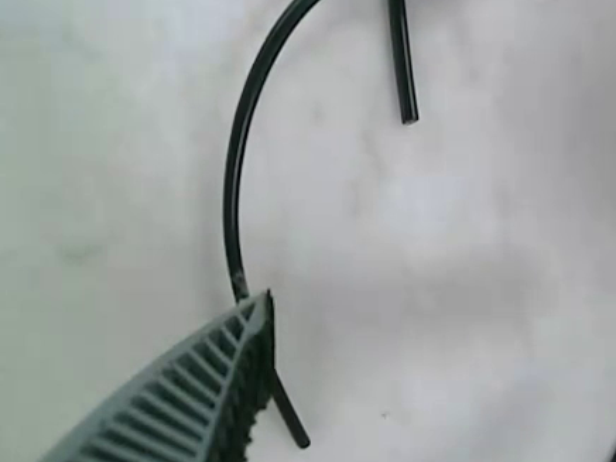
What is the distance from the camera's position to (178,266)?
0.520 ft

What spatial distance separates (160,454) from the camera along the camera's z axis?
88 mm

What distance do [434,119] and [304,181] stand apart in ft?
0.110

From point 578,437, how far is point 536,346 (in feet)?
0.067

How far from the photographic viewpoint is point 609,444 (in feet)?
0.453

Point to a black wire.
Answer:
[238, 144]

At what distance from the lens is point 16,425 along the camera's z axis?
0.167 meters

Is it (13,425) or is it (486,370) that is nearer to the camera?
(486,370)

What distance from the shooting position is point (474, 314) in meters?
0.144

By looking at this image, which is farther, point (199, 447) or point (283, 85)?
point (283, 85)

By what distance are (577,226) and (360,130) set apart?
52 millimetres

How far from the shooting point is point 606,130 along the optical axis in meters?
0.138

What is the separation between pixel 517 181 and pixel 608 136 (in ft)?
0.069

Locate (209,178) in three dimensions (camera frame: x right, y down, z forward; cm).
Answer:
(-2.4, -1.3, 15.7)

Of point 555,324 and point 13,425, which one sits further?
point 13,425

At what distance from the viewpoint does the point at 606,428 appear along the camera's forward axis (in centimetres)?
13.8

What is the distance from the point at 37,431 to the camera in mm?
166

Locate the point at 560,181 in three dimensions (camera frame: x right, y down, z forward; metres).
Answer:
(0.055, -0.011, 0.140)
